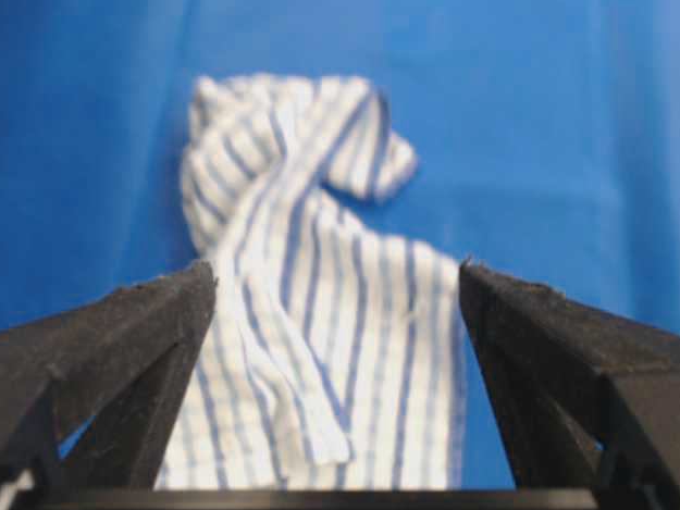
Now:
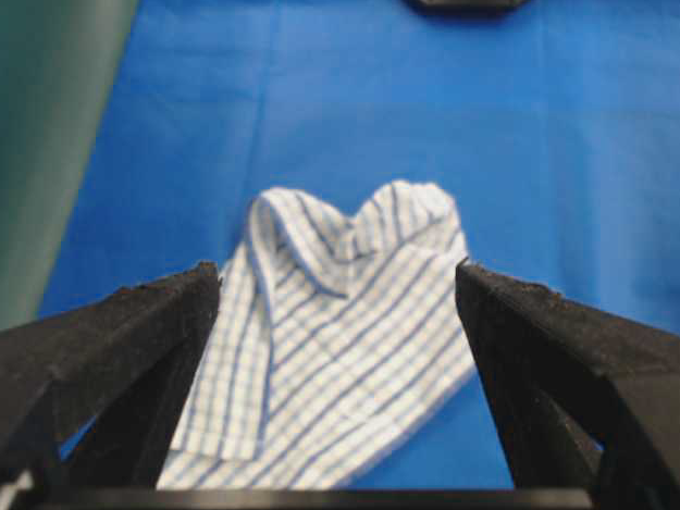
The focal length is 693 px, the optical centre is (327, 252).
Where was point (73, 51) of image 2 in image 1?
out of view
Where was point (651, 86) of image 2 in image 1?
out of view
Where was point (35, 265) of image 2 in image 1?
out of view
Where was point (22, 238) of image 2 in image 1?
out of view
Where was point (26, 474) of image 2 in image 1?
on the gripper
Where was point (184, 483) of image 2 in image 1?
hidden
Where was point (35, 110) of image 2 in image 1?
out of view
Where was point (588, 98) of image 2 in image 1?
out of view
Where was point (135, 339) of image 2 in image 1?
on the gripper
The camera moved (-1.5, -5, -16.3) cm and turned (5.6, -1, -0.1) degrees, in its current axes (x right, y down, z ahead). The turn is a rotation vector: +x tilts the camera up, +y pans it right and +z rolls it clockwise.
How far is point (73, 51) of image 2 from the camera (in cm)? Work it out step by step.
Same point in image 1: out of view, so can't triangulate
Depth ≈ 63.3 cm
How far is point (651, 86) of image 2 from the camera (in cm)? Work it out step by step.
Same point in image 1: out of view, so can't triangulate
Depth ≈ 61.0 cm
